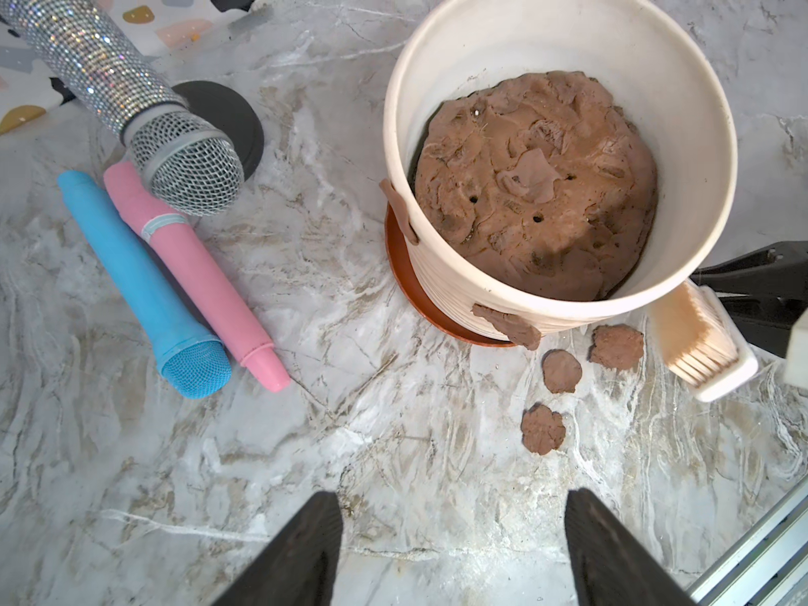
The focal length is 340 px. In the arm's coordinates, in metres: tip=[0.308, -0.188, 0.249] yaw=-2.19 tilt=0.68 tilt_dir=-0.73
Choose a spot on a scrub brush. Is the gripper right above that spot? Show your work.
Scrub brush: at (709, 356)
Where the gripper would land: (434, 424)
Error right in the image ≈ 0.152 m
Error up in the image ≈ 0.046 m
Image right, in the arm's axes = (cos(yaw), sin(yaw)) = (cos(-2.19), sin(-2.19)) = (-0.580, -0.814)
Image up, in the arm's axes = (-sin(yaw), cos(yaw)) = (0.814, -0.580)
Move = error right × image right + error up × image up = 0.152 × (-0.580, -0.814) + 0.046 × (0.814, -0.580) = (-0.051, -0.150) m
Target = tip + move = (0.308, -0.188) + (-0.051, -0.150) = (0.257, -0.338) m
Distance to move = √((-0.051)² + (-0.150)²) = 0.158 m
Lined up (within 0.02 m)? 0.158 ≥ 0.02, so no
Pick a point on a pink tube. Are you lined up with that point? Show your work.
Pink tube: at (163, 228)
Where the gripper would land: (434, 424)
Error right in the image ≈ -0.239 m
Error up in the image ≈ 0.163 m
Image right, in the arm's axes = (cos(yaw), sin(yaw)) = (cos(-2.19), sin(-2.19)) = (-0.580, -0.814)
Image up, in the arm's axes = (-sin(yaw), cos(yaw)) = (0.814, -0.580)
Move = error right × image right + error up × image up = -0.239 × (-0.580, -0.814) + 0.163 × (0.814, -0.580) = (0.271, 0.100) m
Target = tip + move = (0.308, -0.188) + (0.271, 0.100) = (0.579, -0.088) m
Distance to move = √(0.271² + 0.100²) = 0.289 m
Lined up (within 0.02 m)? 0.289 ≥ 0.02, so no
